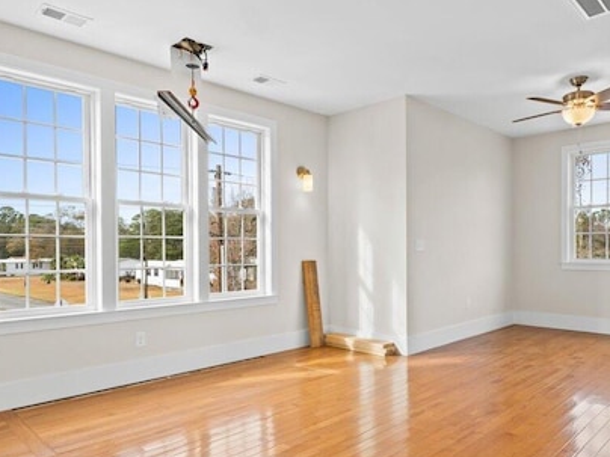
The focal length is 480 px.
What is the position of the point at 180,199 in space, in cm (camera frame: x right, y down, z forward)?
(-124, -28, 501)

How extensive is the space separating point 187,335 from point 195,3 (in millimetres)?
3007

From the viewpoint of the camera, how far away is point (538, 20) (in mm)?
3454

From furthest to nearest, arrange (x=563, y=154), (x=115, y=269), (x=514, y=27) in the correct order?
(x=563, y=154)
(x=115, y=269)
(x=514, y=27)

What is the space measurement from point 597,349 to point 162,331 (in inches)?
189

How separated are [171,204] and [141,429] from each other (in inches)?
89.3

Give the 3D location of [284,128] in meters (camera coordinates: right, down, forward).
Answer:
(-0.22, -1.19, 5.82)

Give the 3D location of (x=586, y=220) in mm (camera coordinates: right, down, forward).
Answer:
(4040, -107, 6423)

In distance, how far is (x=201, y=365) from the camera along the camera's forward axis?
193 inches

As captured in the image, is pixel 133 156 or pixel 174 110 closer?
pixel 174 110

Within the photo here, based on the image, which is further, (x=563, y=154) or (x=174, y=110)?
(x=563, y=154)

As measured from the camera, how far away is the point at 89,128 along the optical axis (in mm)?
4448

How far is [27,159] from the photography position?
13.6ft

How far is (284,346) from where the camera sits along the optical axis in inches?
221

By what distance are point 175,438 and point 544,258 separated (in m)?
5.80

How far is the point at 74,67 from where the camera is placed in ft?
14.0

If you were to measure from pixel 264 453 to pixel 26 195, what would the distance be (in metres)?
2.85

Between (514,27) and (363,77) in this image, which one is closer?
(514,27)

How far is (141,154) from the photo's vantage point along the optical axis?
15.7 feet

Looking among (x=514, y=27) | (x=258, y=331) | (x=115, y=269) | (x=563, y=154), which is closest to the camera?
(x=514, y=27)

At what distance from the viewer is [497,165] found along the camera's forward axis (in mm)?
6878

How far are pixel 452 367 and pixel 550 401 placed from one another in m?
1.23

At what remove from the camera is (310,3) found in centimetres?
342
